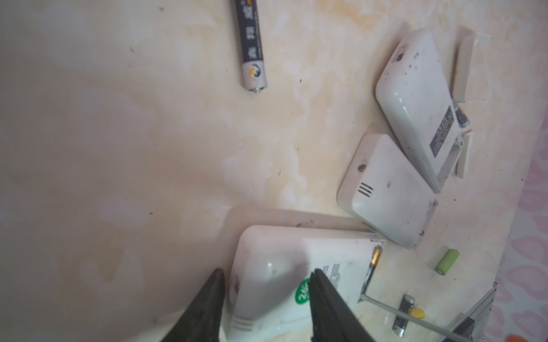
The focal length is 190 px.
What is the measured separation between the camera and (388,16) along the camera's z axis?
12.6 centimetres

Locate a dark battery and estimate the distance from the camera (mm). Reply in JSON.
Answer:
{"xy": [252, 44], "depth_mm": 77}

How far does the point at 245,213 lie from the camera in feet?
0.33

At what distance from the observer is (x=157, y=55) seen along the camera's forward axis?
0.231 ft

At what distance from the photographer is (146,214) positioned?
78 millimetres

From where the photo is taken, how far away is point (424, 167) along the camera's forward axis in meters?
0.16

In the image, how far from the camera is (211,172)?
0.09 metres

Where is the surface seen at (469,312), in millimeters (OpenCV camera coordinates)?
(423, 274, 398)

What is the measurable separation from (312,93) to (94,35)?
0.09m

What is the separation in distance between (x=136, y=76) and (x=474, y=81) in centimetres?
31.6

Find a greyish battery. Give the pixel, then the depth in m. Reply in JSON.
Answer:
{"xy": [401, 326], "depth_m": 0.215}

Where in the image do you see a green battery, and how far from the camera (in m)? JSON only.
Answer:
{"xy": [447, 260], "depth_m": 0.256}

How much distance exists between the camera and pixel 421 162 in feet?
0.51

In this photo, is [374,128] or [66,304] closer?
[66,304]

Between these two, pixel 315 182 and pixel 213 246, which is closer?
pixel 213 246

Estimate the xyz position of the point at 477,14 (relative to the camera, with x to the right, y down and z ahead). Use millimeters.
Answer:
(204, -141, 185)

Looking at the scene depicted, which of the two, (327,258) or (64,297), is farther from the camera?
(327,258)

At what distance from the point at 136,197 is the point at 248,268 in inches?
2.14

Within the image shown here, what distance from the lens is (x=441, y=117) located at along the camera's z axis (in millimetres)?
148

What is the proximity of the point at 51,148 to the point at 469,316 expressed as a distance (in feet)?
2.18
